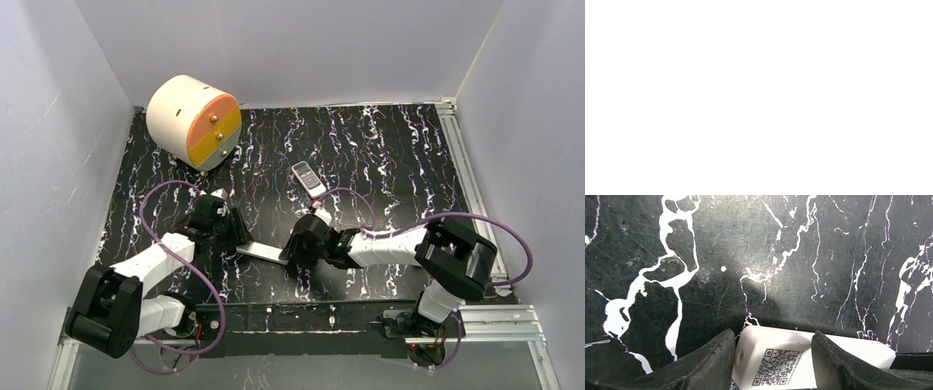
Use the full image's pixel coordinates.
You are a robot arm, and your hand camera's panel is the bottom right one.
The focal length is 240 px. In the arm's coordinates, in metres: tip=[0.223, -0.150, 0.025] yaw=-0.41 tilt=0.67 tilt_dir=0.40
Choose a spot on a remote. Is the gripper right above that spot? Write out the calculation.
Remote: pixel (784, 362)
Spot straight below the gripper: (772, 334)
Gap right in the picture ~ 0.001 m
Gap up in the picture ~ -0.013 m
Picture right, in the arm's axes = (cos(yaw), sin(yaw)) = (cos(-0.41), sin(-0.41)) = (0.917, -0.399)
Picture up, in the arm's axes = (-sin(yaw), cos(yaw)) = (0.399, 0.917)
Move = gap right * picture right + gap up * picture up = 0.001 * (0.917, -0.399) + (-0.013) * (0.399, 0.917) = (-0.004, -0.012) m
Target = tip + move = (0.223, -0.150) + (-0.004, -0.012) = (0.219, -0.162) m
Length of the move = sqrt((-0.004)**2 + (-0.012)**2) = 0.013 m
Lined up (within 0.02 m)? 0.013 < 0.02, so yes
